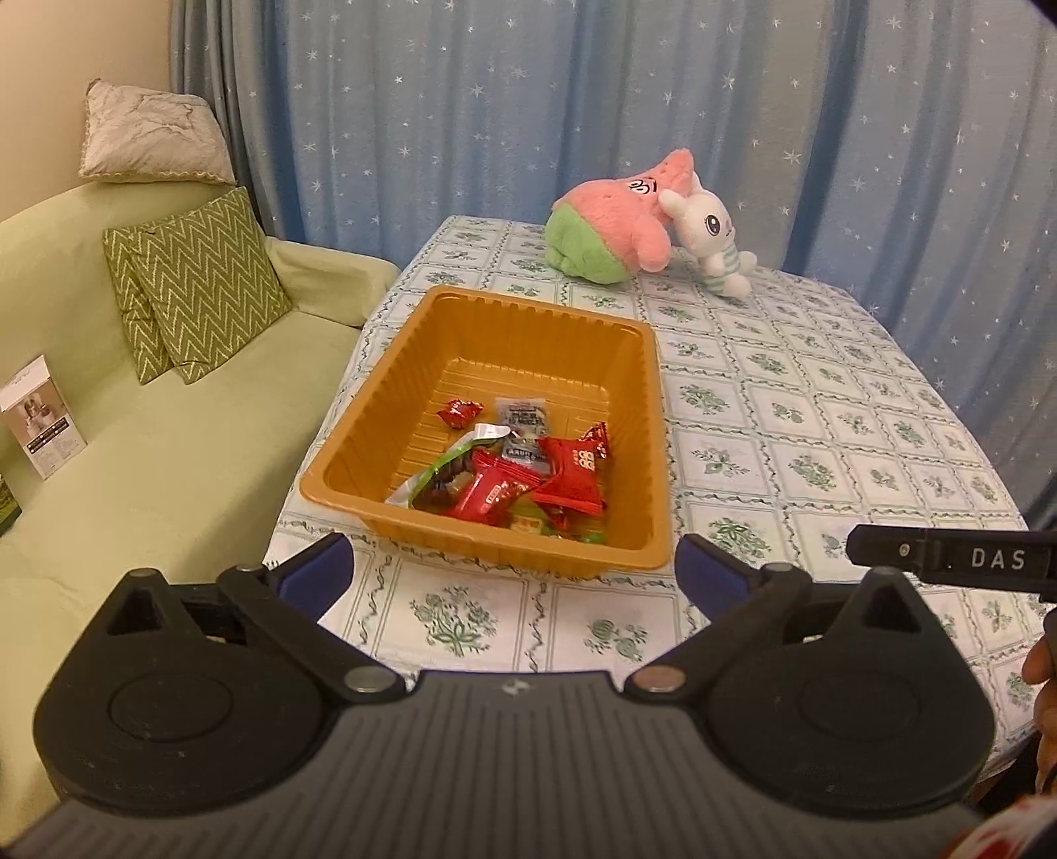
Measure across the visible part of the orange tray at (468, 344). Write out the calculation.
Physical size ≈ 21.5 cm
Edges: (353, 399), (665, 462)
Size in the image = √((665 − 353)² + (462 − 399)²) = 318 px
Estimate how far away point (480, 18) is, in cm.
75.8
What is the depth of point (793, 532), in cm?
35.5
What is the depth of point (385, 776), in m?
0.04
